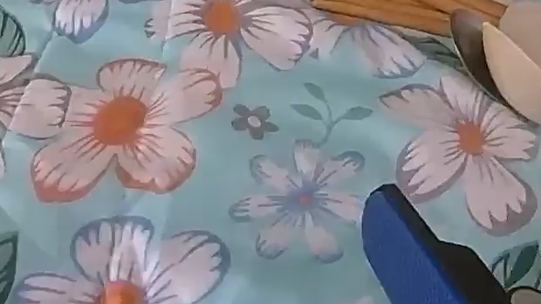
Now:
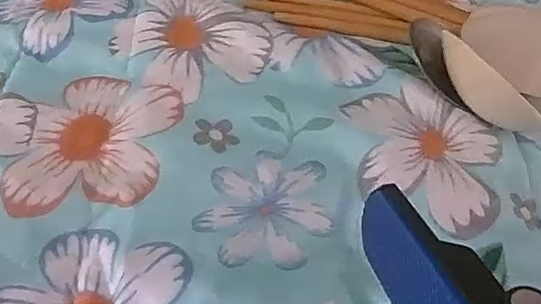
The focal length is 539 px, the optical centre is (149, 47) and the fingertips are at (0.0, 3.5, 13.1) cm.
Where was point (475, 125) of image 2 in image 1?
[512, 120]
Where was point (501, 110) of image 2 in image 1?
[538, 106]
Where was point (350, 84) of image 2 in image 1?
[388, 74]
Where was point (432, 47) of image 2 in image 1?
[471, 39]
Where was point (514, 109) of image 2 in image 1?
out of view
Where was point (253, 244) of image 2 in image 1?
[291, 234]
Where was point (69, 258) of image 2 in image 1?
[101, 245]
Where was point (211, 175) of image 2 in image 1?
[249, 162]
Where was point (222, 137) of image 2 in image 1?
[260, 124]
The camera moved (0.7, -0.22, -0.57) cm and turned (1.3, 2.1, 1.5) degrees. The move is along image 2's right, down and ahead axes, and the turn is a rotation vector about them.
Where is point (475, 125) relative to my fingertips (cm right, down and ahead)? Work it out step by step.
Same point in image 1: (512, 120)
Lens distortion: too large to triangulate
Depth ≈ 19.4 cm
Right of the camera ≈ 13.6 cm
Down from the camera ≈ 3.3 cm
From the fingertips = (right, down, depth) − fingertips = (13.6, 3.3, 19.4) − (0.0, 3.5, 13.1) = (13.6, -0.2, 6.3) cm
Is that point where the fingertips would close? no
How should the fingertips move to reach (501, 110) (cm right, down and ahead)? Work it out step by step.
Same point in image 1: (538, 106)
Lens distortion: too large to triangulate
Depth ≈ 17.9 cm
Right of the camera ≈ 13.9 cm
Down from the camera ≈ 2.5 cm
From the fingertips = (right, down, depth) − fingertips = (13.9, 2.5, 17.9) − (0.0, 3.5, 13.1) = (13.9, -1.0, 4.8) cm
Is that point where the fingertips would close? no
